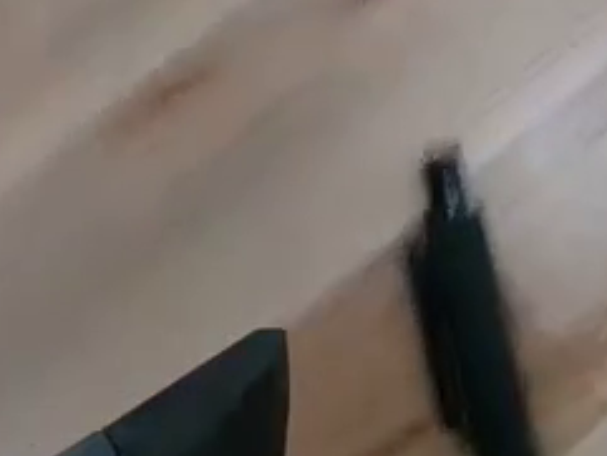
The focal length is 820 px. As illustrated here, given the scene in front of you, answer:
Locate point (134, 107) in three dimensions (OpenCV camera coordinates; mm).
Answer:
(-25, -18, 127)

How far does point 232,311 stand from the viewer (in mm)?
126

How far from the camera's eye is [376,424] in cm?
12.5

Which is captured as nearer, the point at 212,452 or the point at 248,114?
the point at 212,452

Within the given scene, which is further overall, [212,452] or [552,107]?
[552,107]

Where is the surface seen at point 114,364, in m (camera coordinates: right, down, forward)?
(-0.028, 0.020, 0.127)

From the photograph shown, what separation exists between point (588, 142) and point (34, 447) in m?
0.10

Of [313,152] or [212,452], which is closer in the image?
[212,452]

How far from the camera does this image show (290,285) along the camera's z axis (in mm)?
126

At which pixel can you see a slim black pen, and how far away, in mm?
[454, 283], 122 mm

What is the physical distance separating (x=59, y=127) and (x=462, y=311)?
6.7cm

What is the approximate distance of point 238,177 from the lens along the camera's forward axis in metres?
0.13

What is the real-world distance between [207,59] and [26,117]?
2.8 centimetres

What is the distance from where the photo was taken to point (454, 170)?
0.12 m

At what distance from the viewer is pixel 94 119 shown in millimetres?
128

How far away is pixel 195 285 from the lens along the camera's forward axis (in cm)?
12.7

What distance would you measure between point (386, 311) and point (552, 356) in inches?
1.06

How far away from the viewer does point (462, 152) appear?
0.407 feet
